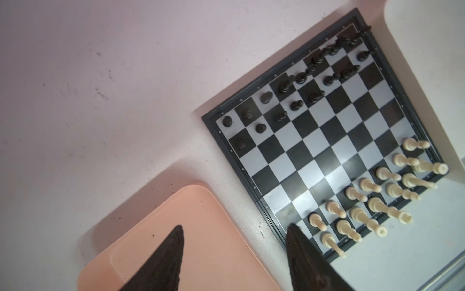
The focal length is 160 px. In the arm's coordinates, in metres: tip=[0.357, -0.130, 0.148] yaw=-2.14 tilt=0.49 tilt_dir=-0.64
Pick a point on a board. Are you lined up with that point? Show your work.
Board: at (296, 164)
Where the gripper would land: (228, 185)
Offset right in the image ≈ 0.090 m
Offset up in the image ≈ 0.029 m
Image right, in the arm's axes = (cos(yaw), sin(yaw)) = (cos(-2.14), sin(-2.14)) = (-0.539, -0.842)
Image up, in the arm's axes = (-sin(yaw), cos(yaw)) = (0.842, -0.539)
Move = offset right × image right + offset up × image up = 0.090 × (-0.539, -0.842) + 0.029 × (0.842, -0.539) = (-0.024, -0.091) m
Target = tip + move = (0.357, -0.130) + (-0.024, -0.091) = (0.333, -0.221) m
Length of the move = √((-0.024)² + (-0.091)²) = 0.094 m
Lined up (within 0.02 m)? 0.094 ≥ 0.02, so no
